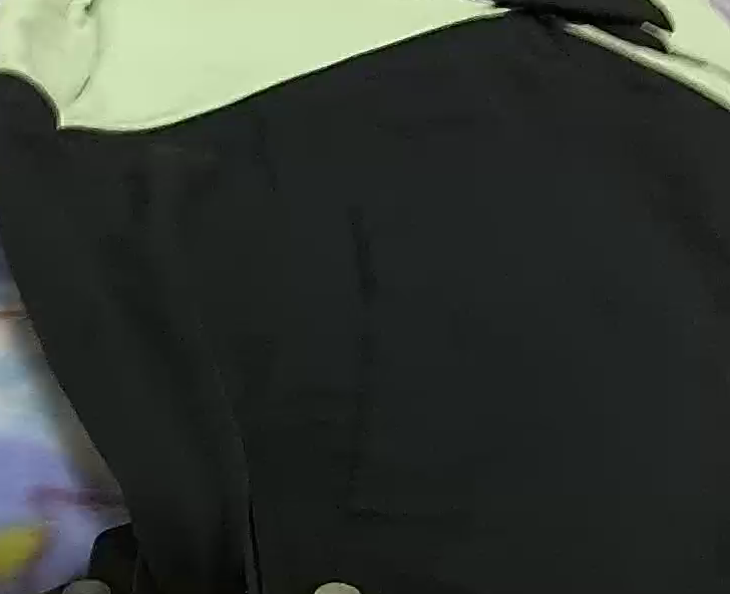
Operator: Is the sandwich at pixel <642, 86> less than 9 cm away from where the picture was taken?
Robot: No sandwich in view.
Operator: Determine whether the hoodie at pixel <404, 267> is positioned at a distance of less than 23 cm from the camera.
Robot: Yes.
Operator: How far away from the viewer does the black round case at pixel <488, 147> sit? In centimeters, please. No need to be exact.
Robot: Not in view.
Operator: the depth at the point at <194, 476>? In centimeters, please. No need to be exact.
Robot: 11
